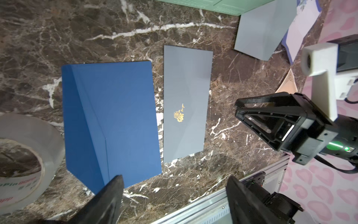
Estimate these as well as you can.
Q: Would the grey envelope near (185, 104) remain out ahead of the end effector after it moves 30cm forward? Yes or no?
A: no
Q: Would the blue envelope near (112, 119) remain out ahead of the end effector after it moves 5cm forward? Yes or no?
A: yes
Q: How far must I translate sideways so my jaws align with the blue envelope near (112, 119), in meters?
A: left by 0.103
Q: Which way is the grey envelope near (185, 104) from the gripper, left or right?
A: right
